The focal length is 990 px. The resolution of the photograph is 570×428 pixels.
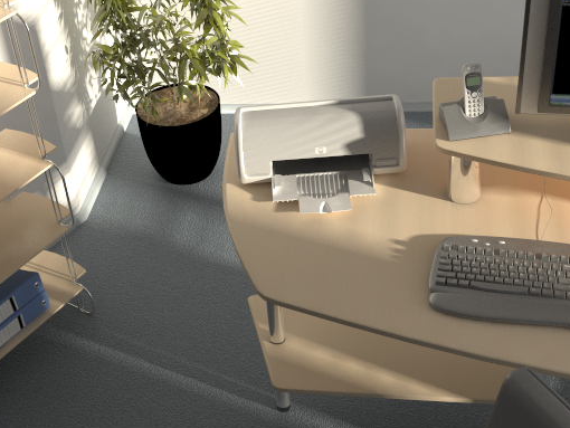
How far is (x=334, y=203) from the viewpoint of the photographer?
2.49 meters

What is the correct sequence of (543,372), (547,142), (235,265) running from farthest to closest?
(235,265) > (547,142) > (543,372)

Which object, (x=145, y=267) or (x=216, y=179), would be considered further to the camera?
(x=216, y=179)

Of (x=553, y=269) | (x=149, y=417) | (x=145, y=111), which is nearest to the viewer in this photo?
(x=553, y=269)

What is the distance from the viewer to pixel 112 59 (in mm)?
3660

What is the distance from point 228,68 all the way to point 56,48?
2.13 ft

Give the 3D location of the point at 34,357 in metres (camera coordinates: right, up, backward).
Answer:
(-0.82, -0.47, -3.18)

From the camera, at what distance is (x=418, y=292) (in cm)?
223

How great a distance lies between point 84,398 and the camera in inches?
119

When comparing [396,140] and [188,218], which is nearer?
[396,140]

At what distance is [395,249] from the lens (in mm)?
2358

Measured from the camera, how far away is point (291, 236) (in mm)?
2423

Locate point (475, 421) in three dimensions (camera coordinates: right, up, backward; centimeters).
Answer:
(54, -59, -287)

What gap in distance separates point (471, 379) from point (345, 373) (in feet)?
1.06

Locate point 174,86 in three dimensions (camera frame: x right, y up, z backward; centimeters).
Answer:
(-44, 51, -395)

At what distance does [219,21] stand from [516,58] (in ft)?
4.15

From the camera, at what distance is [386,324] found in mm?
2158

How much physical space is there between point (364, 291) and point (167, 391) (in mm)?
1020

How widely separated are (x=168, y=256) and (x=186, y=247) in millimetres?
78

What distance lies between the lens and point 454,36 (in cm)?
405

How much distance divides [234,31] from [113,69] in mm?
706

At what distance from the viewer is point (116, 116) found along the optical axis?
425 cm

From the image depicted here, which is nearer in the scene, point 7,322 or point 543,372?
point 543,372
